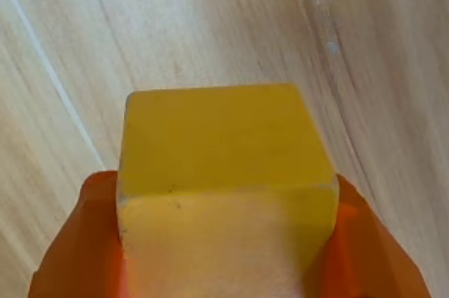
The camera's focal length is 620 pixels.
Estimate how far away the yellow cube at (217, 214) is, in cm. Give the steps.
Actual size ≈ 4.1 cm
Opposite edges: (118, 220), (336, 208)
Apparent size = √((336 − 118)² + (220 − 208)²) = 218 px
Distance from the camera = focal length × actual size ÷ apparent size = 620 × 4.1 ÷ 218 = 11.7 cm
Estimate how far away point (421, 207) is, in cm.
24.4
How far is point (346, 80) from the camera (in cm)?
22.2
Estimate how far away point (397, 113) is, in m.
0.23
